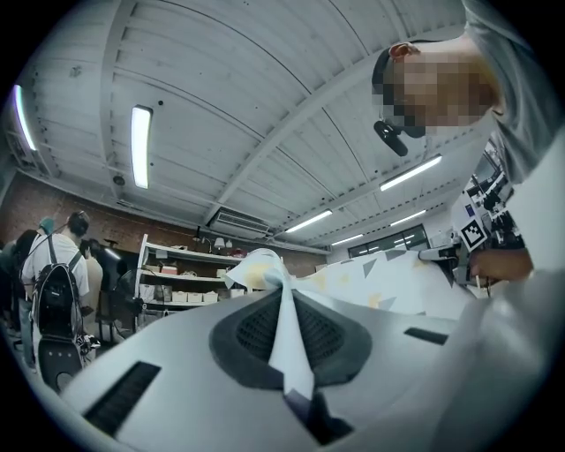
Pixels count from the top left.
Input: Tell me which of the point at 195,157 and the point at 316,211 is more distant from the lens.
Output: It's the point at 316,211.
Input: Find the real distance, not the image one, between the point at 206,279 and the point at 346,200. (in feet) Round it.
Output: About 10 feet, straight-line.
Input: The point at 237,239 — depth (feet)? Round it.
Output: Around 11 feet.
Input: Looking at this photo, what's the depth of the point at 324,187 (feet)? Round it.
Output: Looks like 8 feet.
